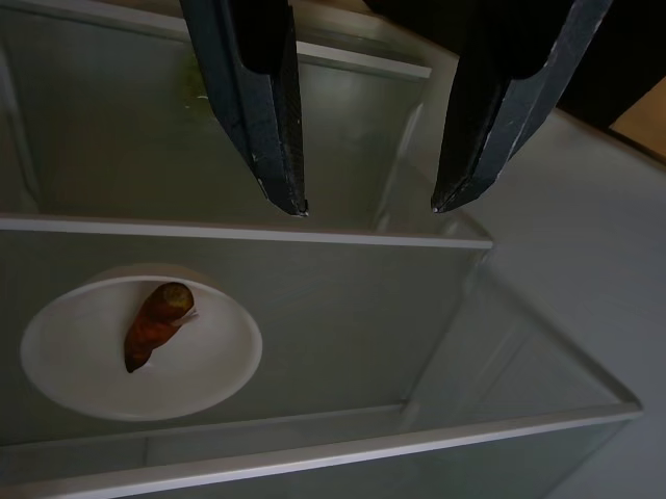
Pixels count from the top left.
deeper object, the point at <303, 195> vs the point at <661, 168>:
the point at <661, 168>
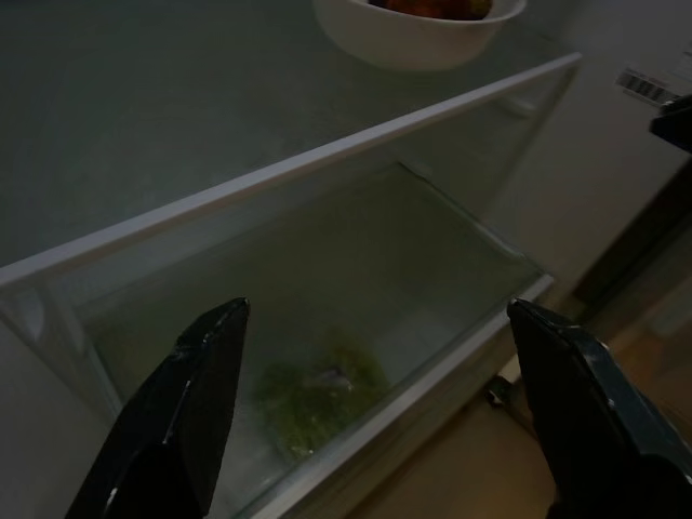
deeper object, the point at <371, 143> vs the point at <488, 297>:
the point at <488, 297>
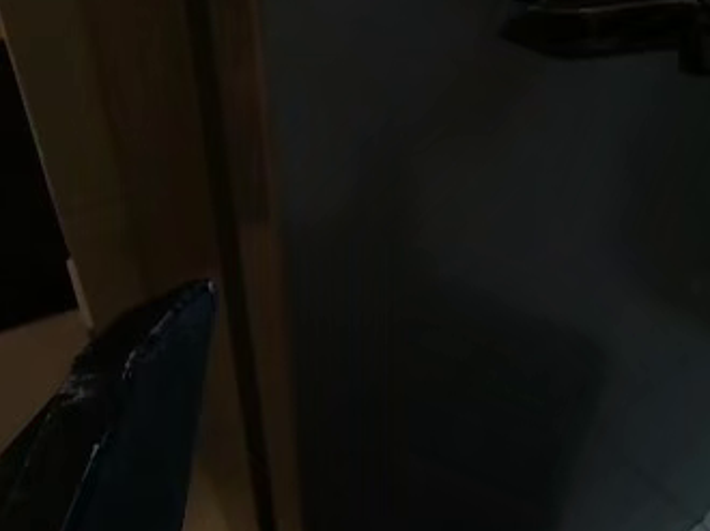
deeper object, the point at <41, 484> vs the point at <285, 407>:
the point at <285, 407>
